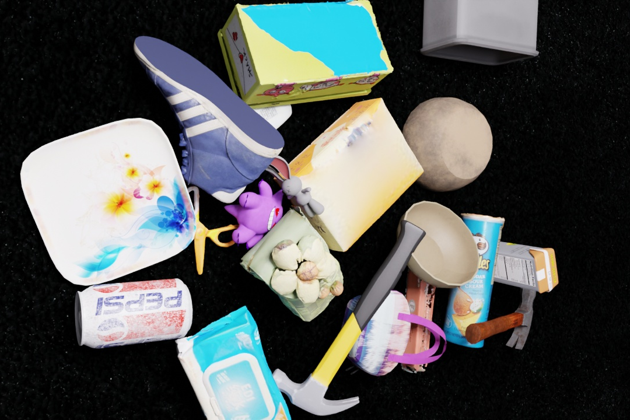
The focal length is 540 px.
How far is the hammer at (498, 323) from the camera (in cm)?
94.4
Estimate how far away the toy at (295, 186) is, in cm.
73.2
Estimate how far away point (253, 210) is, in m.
0.734
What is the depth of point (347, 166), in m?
0.773
